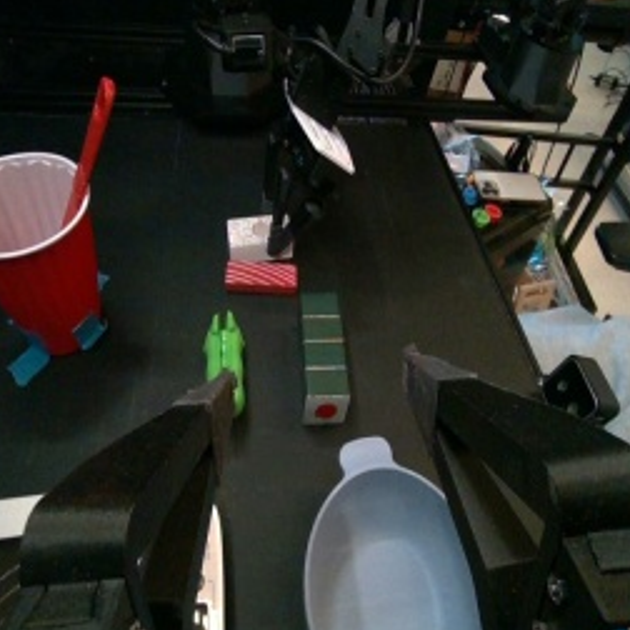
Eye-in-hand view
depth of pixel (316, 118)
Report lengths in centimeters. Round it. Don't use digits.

thirty-eight centimetres

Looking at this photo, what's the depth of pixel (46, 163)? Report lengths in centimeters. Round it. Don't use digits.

thirty-four centimetres

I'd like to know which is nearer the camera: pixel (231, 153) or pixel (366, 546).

pixel (366, 546)

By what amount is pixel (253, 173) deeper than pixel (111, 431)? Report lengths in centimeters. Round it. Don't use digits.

twenty centimetres

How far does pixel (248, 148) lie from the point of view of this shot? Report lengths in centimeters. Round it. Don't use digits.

fifty-eight centimetres

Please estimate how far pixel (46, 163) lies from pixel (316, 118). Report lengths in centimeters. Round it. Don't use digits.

twenty-five centimetres

